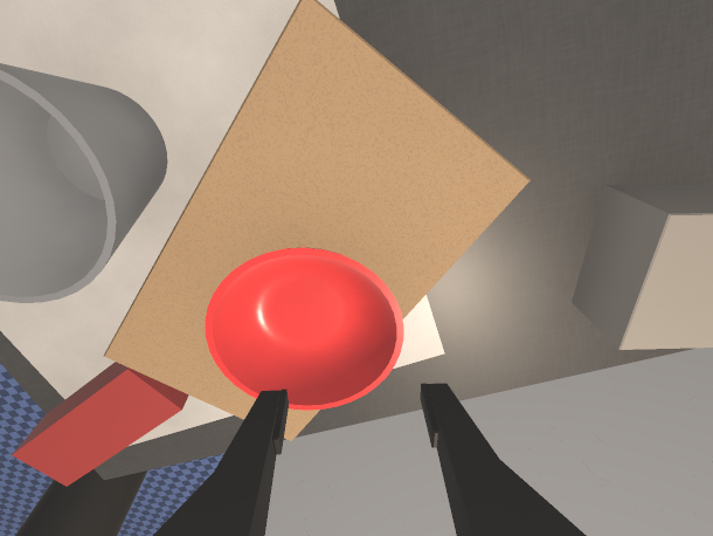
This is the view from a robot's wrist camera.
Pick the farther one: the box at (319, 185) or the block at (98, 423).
the block
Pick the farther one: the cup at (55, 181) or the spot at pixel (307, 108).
the cup at (55, 181)
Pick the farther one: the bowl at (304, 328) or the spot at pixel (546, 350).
the spot at pixel (546, 350)
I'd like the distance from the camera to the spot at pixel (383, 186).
165 mm or so.
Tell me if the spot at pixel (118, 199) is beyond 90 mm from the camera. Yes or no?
yes
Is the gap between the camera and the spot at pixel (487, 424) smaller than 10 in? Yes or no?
no
